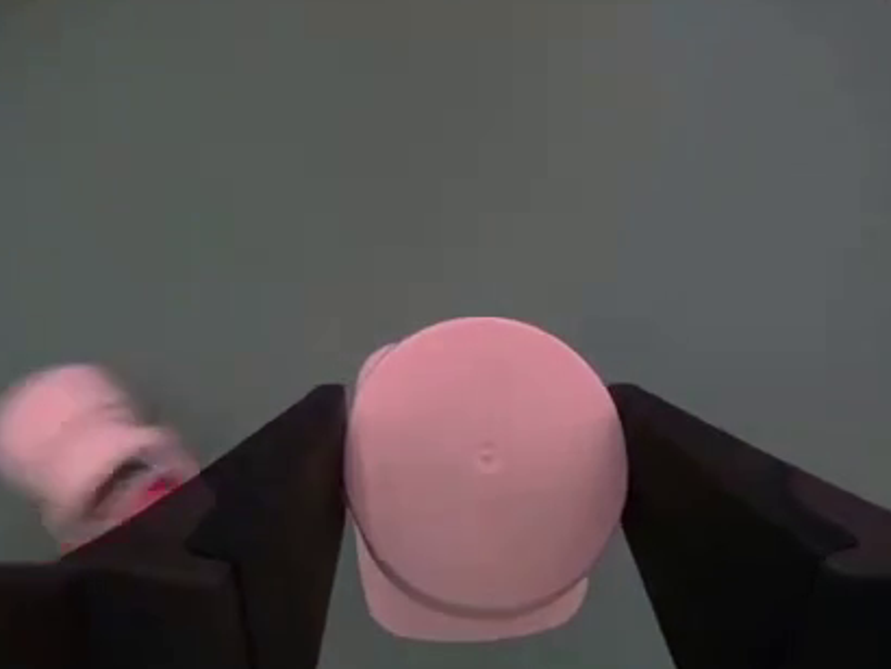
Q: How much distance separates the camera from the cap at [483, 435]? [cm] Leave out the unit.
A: 9.5
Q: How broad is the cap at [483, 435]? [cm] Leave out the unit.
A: 3.7
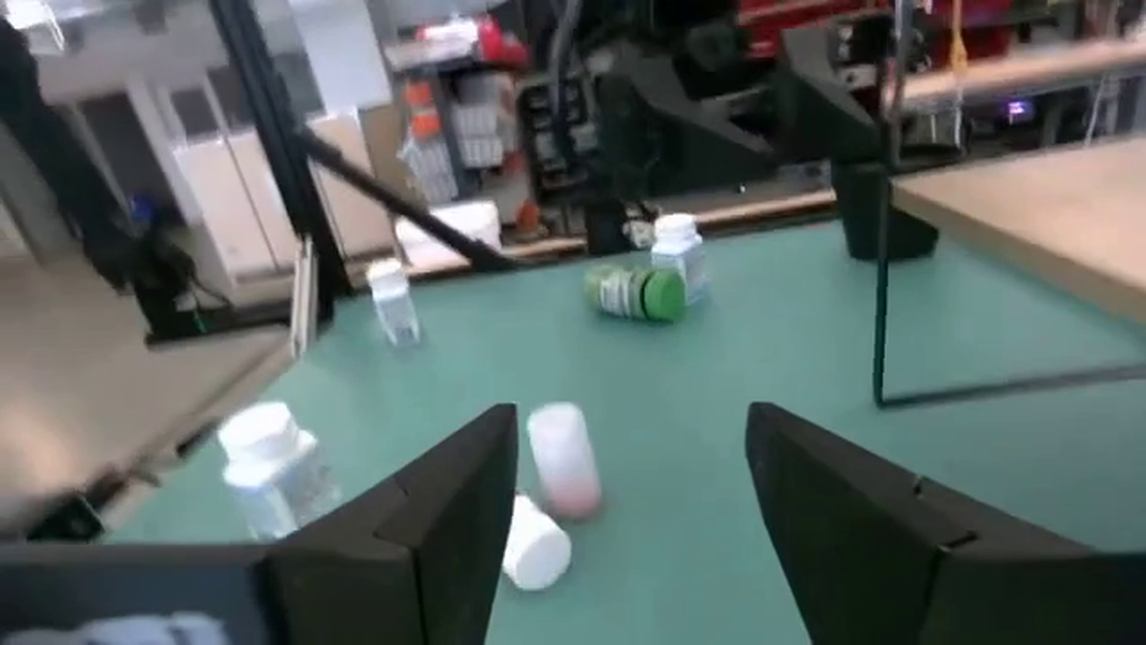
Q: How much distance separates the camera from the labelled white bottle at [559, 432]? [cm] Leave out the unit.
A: 30.8
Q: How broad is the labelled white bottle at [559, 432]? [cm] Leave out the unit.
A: 3.1
